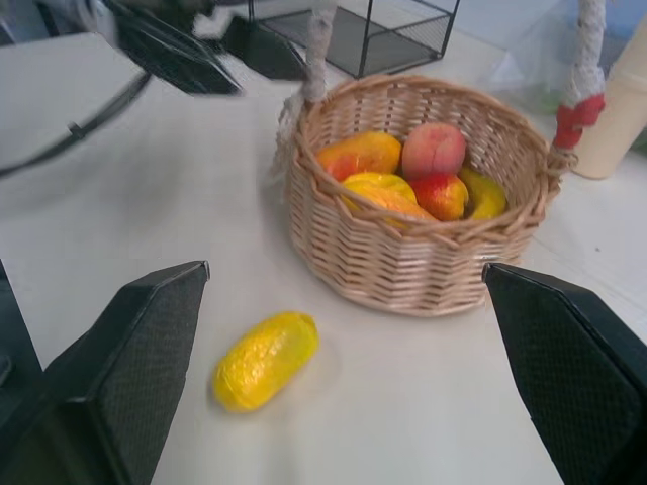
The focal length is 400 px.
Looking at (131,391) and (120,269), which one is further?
(120,269)

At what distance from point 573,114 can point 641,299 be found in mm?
184

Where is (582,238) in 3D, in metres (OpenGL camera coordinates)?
(0.247, 0.003, -0.368)

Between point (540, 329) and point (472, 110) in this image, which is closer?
point (540, 329)

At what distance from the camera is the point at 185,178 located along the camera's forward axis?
1.302ft

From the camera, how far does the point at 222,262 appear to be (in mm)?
325

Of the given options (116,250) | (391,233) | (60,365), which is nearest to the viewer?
(60,365)

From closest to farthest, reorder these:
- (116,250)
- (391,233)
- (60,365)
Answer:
(60,365) < (391,233) < (116,250)

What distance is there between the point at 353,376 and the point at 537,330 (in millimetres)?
200

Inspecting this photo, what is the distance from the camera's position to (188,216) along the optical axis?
0.360 meters

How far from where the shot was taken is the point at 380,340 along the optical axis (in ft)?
0.925

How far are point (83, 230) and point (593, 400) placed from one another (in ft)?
1.231

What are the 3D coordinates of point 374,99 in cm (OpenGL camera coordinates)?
(5.0, 12.7, -35.4)

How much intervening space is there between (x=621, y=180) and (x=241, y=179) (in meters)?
0.413

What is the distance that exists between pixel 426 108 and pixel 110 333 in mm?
358

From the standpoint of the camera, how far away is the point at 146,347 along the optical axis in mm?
67

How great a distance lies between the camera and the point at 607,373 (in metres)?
0.060

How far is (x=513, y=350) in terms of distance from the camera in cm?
8.7

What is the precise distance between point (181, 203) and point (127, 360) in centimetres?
33.0

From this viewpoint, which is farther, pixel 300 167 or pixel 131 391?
pixel 300 167

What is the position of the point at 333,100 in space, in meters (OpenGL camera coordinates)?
(0.012, 0.116, -0.327)

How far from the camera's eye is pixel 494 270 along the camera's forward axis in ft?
0.322

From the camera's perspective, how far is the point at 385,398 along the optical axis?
254mm
